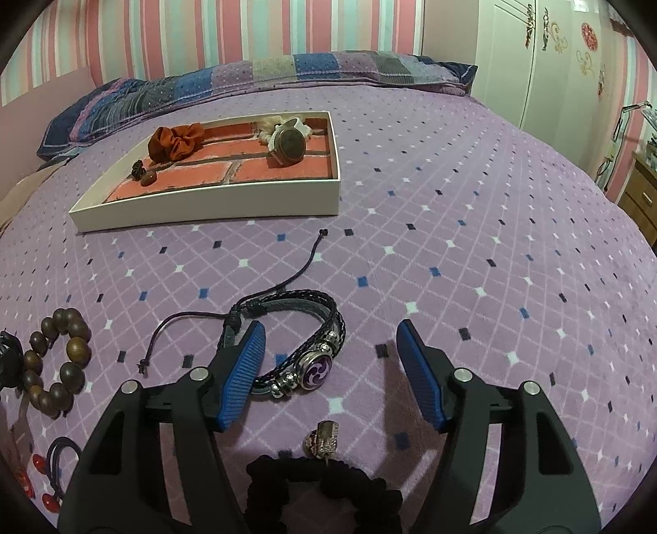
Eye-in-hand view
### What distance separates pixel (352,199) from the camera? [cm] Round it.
23 centimetres

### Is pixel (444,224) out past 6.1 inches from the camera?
yes

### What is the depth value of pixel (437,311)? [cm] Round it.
14 centimetres

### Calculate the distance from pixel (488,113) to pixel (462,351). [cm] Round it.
95 centimetres

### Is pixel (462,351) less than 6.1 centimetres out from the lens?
no

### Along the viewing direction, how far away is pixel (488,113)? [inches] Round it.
26 inches

